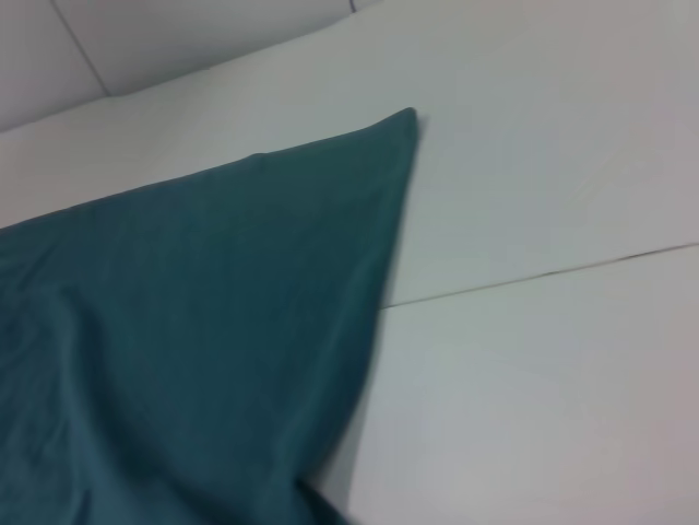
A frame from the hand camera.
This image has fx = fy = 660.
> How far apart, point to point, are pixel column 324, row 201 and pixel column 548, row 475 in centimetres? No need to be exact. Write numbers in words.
Thirty centimetres
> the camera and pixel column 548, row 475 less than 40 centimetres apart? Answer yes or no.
Yes
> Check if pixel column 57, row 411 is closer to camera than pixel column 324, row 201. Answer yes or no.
Yes
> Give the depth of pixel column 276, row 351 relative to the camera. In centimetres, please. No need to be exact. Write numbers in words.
Forty centimetres
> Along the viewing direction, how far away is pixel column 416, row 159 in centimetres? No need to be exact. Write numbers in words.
Fifty-three centimetres
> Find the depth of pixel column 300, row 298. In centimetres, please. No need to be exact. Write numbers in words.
Forty-three centimetres
